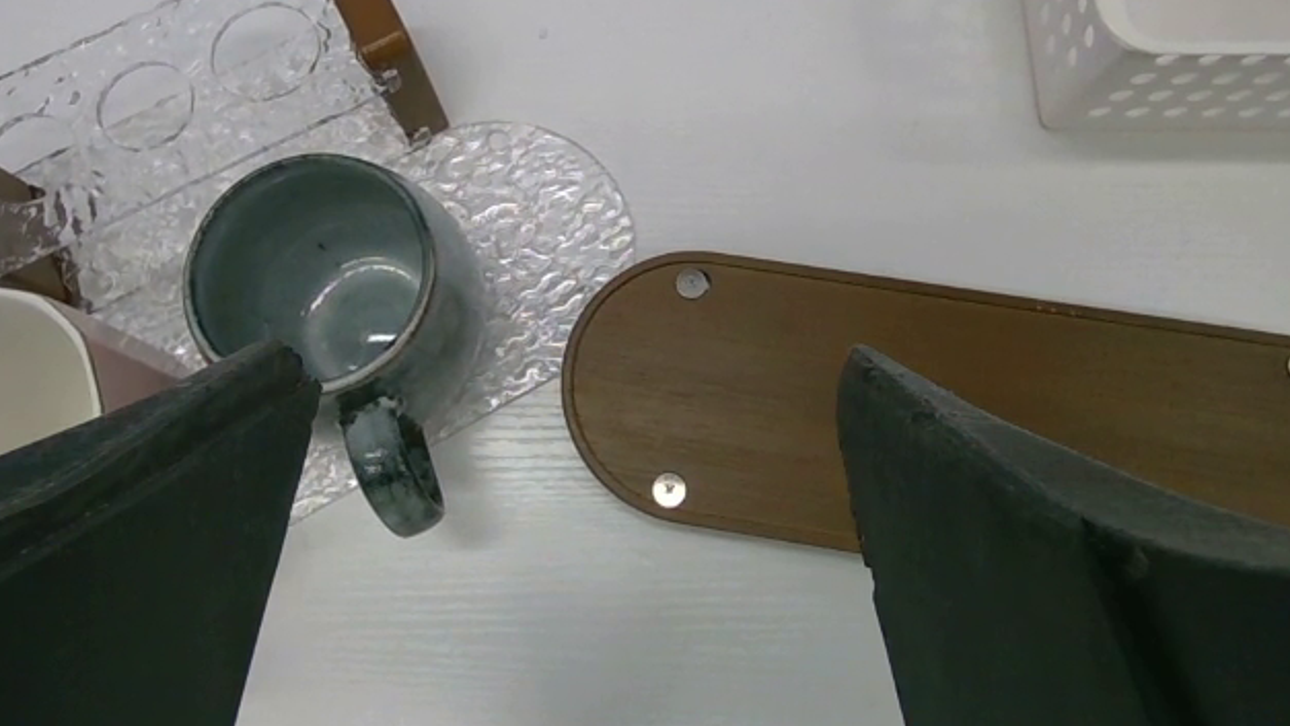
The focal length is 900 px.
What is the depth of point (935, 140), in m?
0.38
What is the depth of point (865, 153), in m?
0.38
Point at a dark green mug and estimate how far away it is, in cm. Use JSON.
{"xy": [332, 268], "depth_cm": 34.9}
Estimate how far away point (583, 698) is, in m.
0.32
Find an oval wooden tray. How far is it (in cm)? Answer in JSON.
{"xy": [702, 377], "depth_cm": 32.8}
